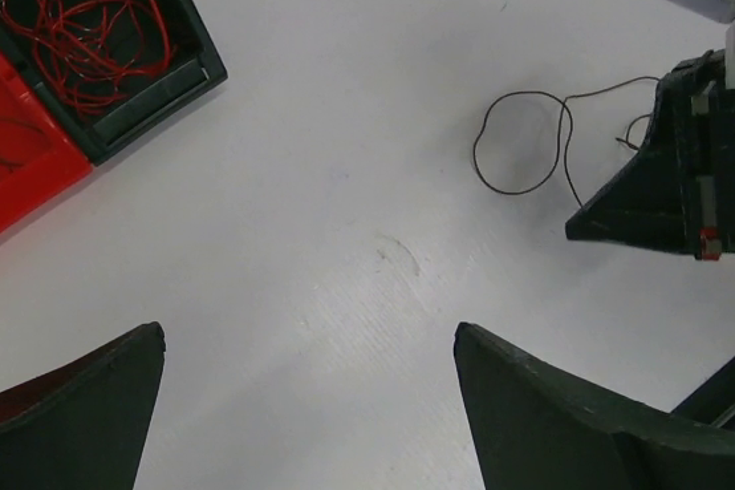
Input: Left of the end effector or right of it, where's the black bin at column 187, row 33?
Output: left
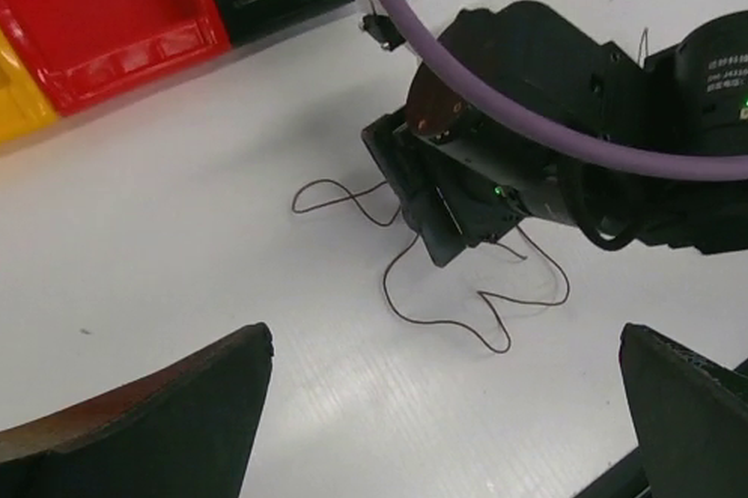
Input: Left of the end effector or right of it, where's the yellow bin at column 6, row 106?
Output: left
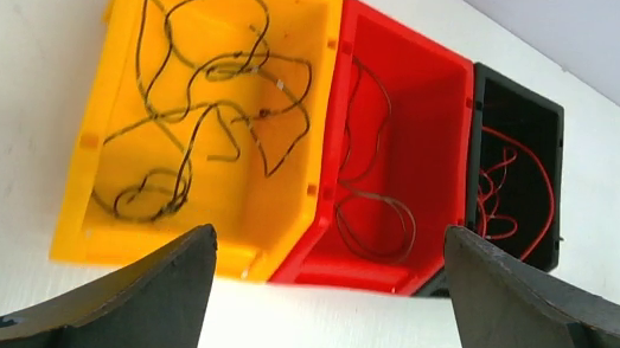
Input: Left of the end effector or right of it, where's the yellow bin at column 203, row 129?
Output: left
